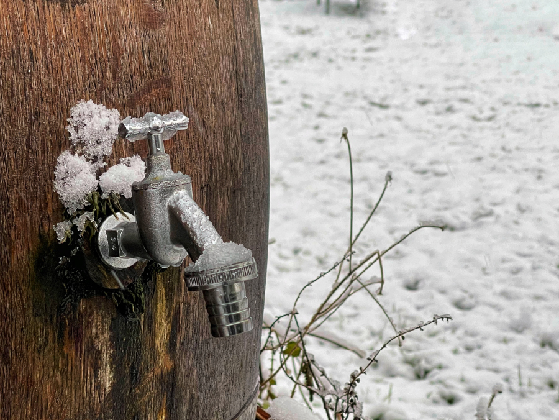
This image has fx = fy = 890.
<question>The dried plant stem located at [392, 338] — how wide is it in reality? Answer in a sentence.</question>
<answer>From the image, the width of the dried plant stem located at [392, 338] is estimated at 0.3 centimetres.</answer>
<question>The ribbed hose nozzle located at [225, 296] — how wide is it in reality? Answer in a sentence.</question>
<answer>From the image, the width of the ribbed hose nozzle located at [225, 296] is estimated at 3.3 centimetres.</answer>
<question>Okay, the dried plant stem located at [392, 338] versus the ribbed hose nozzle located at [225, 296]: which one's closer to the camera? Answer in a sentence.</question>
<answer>Of the ribbed hose nozzle located at [225, 296] and the dried plant stem located at [392, 338], the one nearer the lens is the ribbed hose nozzle.</answer>
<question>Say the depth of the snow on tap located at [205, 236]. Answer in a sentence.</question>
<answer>Looking through the camera, the snow on tap located at [205, 236] is about 43.7 centimetres away.</answer>
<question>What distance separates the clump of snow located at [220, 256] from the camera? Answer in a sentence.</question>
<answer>The clump of snow located at [220, 256] has a depth from the camera of 42.7 centimetres.</answer>
